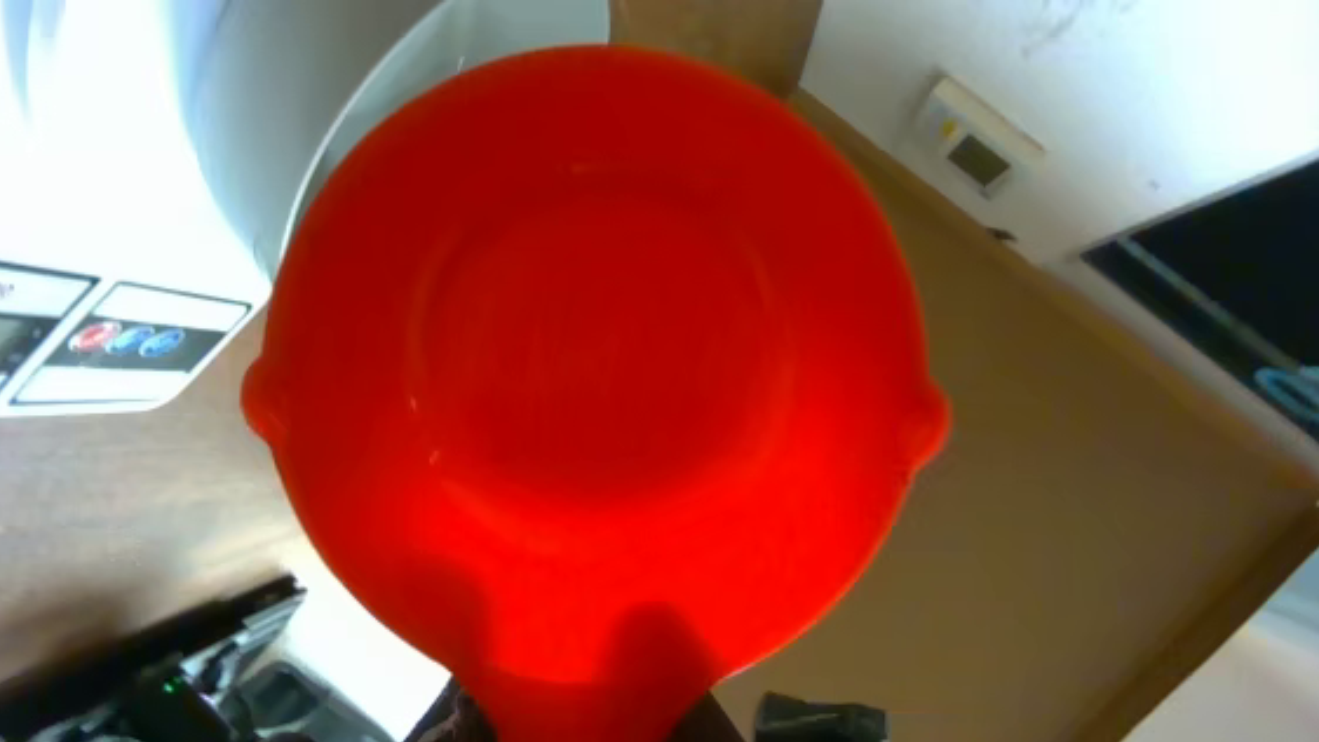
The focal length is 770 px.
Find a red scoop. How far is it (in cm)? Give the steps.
Position in the image: (594, 402)
Edges: (417, 102), (774, 649)
Span in pixels = sqrt((774 - 417)^2 + (649 - 102)^2) = 653 px
Actual span ≈ 7.3 cm
Distance from the camera = focal length * actual span / span in pixels = 770 * 7.3 / 653 = 8.6 cm
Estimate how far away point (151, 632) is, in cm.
50.8
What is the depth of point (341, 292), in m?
0.081
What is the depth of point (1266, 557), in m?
0.897
